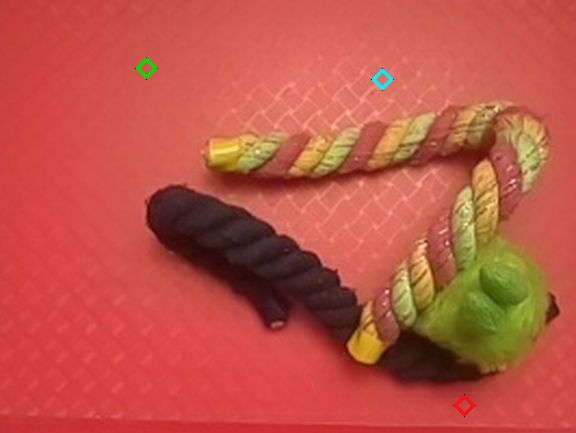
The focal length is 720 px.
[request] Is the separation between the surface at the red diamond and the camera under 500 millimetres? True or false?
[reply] true
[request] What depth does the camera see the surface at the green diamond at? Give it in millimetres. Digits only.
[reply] 307
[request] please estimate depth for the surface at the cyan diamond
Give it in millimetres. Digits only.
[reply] 306
